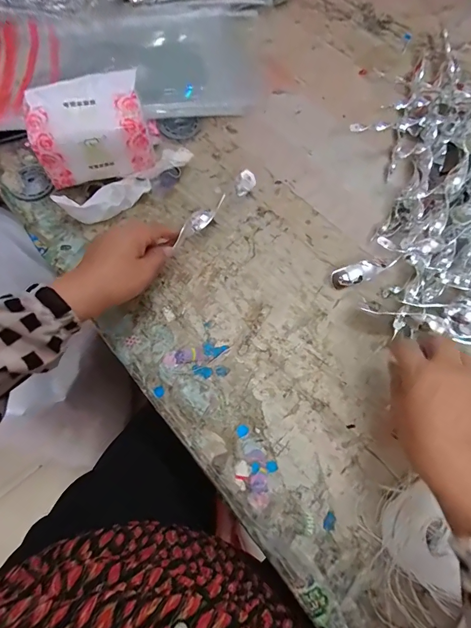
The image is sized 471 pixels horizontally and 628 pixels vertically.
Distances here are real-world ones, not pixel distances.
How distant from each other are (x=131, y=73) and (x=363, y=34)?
46.3 centimetres

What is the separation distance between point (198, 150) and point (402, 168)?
0.292 metres

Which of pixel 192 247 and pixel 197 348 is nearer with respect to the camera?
pixel 197 348

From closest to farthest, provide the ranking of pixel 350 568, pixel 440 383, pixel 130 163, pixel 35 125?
pixel 440 383 < pixel 350 568 < pixel 35 125 < pixel 130 163

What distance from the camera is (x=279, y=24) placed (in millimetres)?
650

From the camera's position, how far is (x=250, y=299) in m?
0.425

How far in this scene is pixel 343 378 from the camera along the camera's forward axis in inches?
15.30

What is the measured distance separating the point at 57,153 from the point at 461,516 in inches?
20.71

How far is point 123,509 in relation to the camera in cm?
47.9

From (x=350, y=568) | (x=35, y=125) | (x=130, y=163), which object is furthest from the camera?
(x=130, y=163)

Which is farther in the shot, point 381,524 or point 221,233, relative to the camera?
point 221,233

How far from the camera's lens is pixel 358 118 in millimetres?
551

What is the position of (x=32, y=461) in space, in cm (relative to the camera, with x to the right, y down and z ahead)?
(-53.8, 39.2, 94.8)

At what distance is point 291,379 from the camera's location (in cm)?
38.8

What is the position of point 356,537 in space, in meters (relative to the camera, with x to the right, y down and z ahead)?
(0.112, 0.207, 0.331)

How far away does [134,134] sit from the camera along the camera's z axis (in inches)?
17.17

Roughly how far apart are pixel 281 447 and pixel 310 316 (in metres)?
0.149

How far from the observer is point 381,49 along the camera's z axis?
0.627 metres

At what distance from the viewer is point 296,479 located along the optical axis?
1.145ft

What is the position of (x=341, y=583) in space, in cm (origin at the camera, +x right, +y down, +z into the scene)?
(9.4, 23.9, 31.6)

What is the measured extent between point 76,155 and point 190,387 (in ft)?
1.035

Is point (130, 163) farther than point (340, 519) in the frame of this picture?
Yes

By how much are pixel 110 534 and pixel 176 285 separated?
0.880 ft
